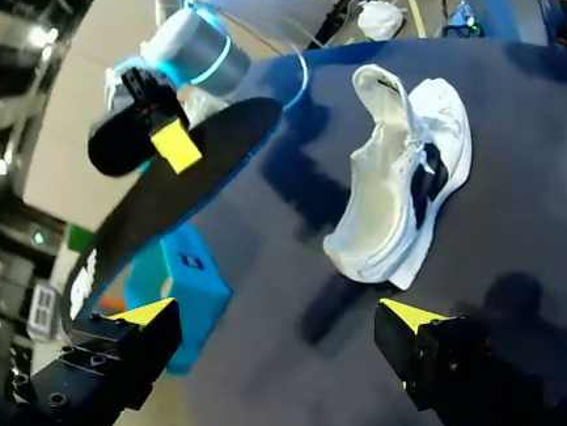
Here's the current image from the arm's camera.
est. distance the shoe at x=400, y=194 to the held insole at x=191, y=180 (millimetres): 195
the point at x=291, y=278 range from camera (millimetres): 467
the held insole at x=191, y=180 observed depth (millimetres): 172
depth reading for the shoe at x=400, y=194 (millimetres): 257
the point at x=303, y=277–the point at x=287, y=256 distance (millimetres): 58
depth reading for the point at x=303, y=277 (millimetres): 448
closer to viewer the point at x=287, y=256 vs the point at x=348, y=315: point at x=348, y=315
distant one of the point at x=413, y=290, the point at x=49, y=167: point at x=49, y=167
